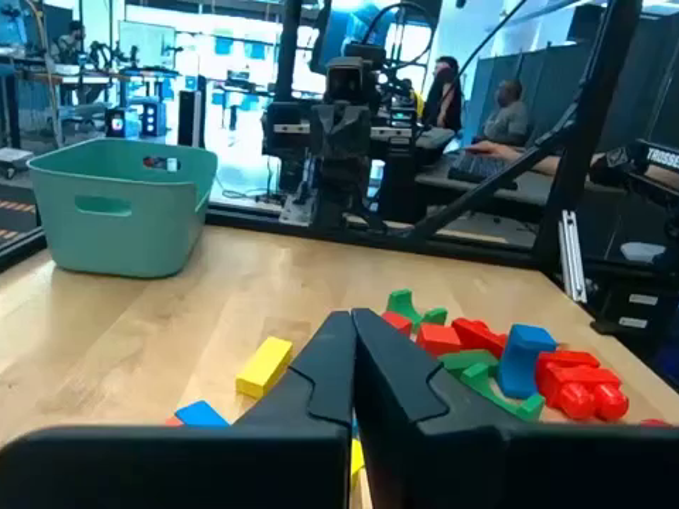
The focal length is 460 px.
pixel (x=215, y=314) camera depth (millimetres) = 473
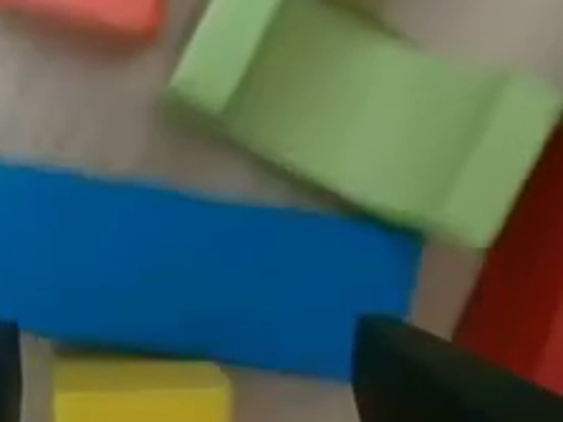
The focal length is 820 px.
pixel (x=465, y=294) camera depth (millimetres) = 176
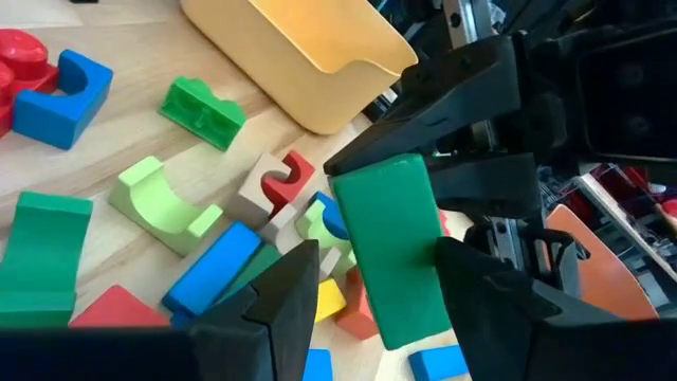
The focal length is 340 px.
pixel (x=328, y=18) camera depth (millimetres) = 480
